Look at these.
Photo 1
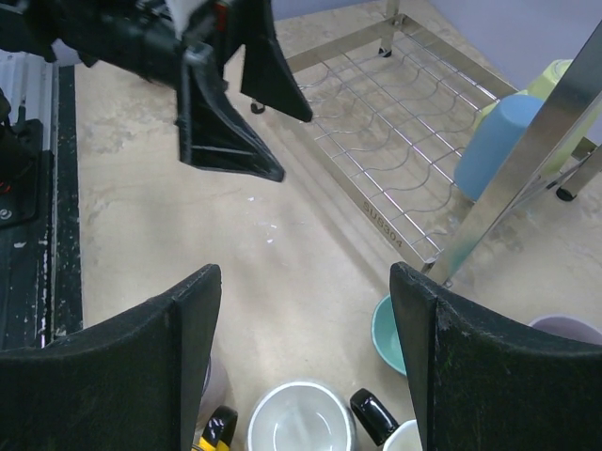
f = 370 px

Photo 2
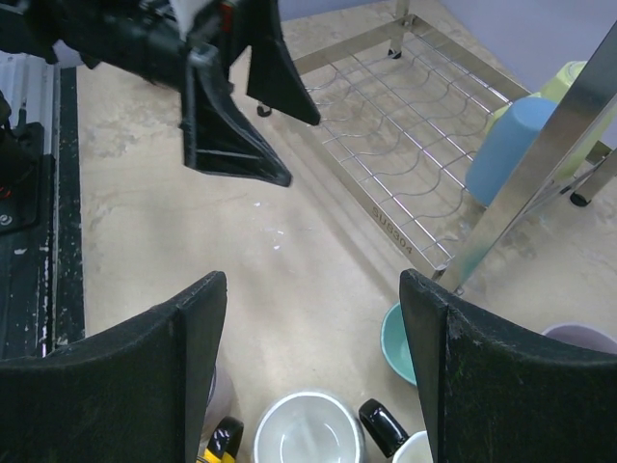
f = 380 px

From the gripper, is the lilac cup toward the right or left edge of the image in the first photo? right
